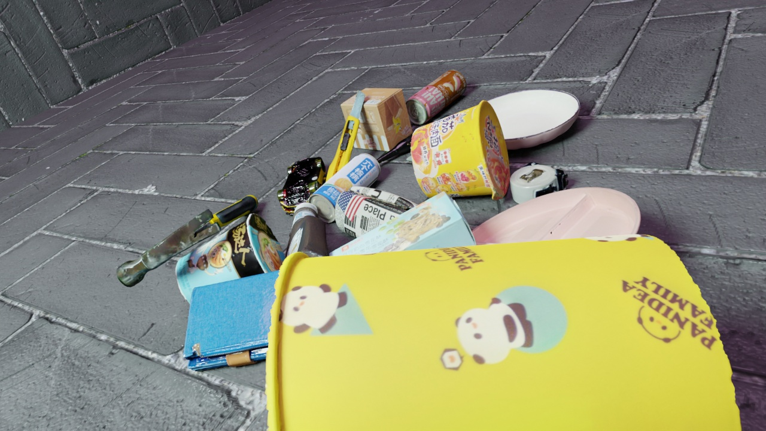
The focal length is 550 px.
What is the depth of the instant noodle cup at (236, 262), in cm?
72.9
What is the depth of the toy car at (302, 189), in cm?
95.1
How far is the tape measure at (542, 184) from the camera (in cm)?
76.1
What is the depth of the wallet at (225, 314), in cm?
64.9
